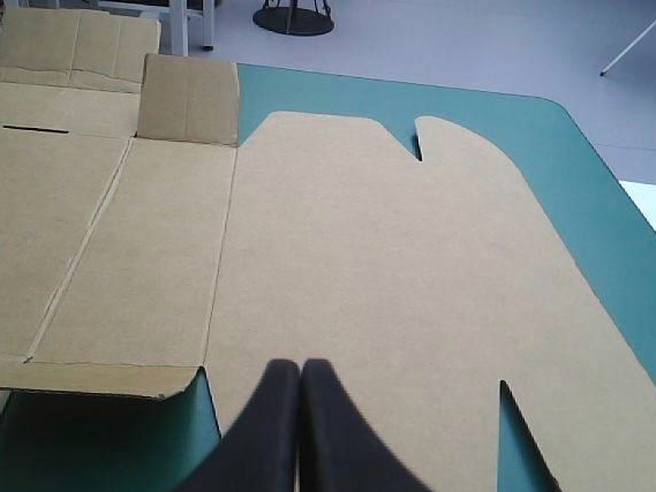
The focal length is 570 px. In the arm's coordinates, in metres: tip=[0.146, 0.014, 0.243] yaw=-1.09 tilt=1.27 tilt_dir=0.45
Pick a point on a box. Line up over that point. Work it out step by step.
Box: at (387, 254)
Spot straight below the gripper: below the image
Error right in the image ≈ 0.085 m
Error up in the image ≈ 0.251 m
Image right, in the arm's axes = (cos(yaw), sin(yaw)) = (cos(-1.09), sin(-1.09)) = (0.462, -0.887)
Image up, in the arm's axes = (-sin(yaw), cos(yaw)) = (0.887, 0.462)
Move = error right · image right + error up · image up = 0.085 · (0.462, -0.887) + 0.251 · (0.887, 0.462) = (0.262, 0.041) m
Target = tip + move = (0.146, 0.014) + (0.262, 0.041) = (0.408, 0.055) m
Distance to move = √(0.262² + 0.041²) = 0.265 m
Lined up to begin with (within 0.02 m)? 0.265 ≥ 0.02, so no
